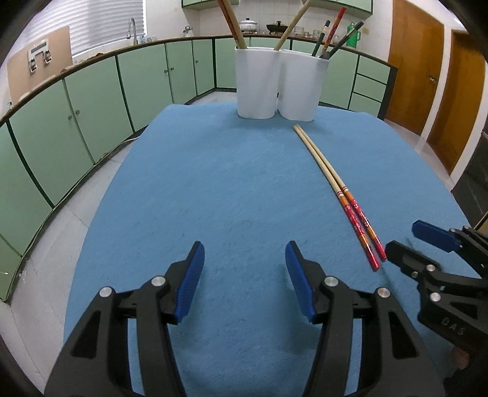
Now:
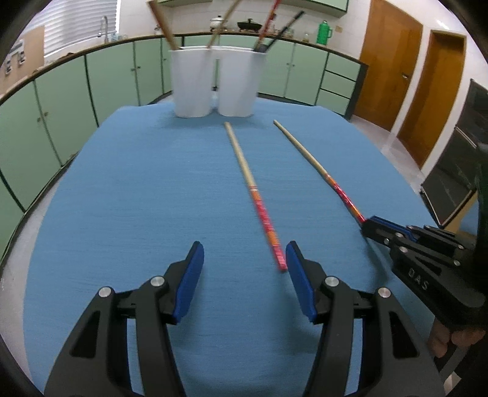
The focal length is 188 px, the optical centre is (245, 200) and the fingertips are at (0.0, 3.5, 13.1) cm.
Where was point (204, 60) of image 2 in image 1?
[272, 63]
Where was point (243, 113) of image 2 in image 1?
[307, 117]
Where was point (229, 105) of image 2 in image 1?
[293, 109]
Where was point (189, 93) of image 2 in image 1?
[254, 94]
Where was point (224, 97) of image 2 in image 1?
[288, 101]
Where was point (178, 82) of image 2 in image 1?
[243, 83]
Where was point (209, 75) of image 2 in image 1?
[276, 77]
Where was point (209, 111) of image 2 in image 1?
[273, 113]
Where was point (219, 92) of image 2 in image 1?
[282, 96]
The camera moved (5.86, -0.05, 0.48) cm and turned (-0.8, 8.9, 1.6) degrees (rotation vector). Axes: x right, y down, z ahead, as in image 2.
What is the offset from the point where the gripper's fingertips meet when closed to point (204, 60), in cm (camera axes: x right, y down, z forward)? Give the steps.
Same point in image 1: (272, 63)
Lens distortion: too large to triangulate
Depth ≈ 21.2 cm
Right of the camera ≈ -5.9 cm
Down from the camera ≈ -20.2 cm
From the fingertips = (right, down, depth) - fingertips = (-5.9, -20.2, 21.2) - (0.0, 3.5, 13.1) = (-5.9, -23.7, 8.1) cm
Between the fingers? no
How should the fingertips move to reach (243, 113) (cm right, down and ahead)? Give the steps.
Same point in image 1: (307, 117)
Lens distortion: too large to triangulate
Depth ≈ 30.3 cm
Right of the camera ≈ -0.3 cm
Down from the camera ≈ -15.1 cm
From the fingertips = (right, down, depth) - fingertips = (-0.3, -15.1, 30.3) - (0.0, 3.5, 13.1) = (-0.3, -18.6, 17.2) cm
Between the fingers? no
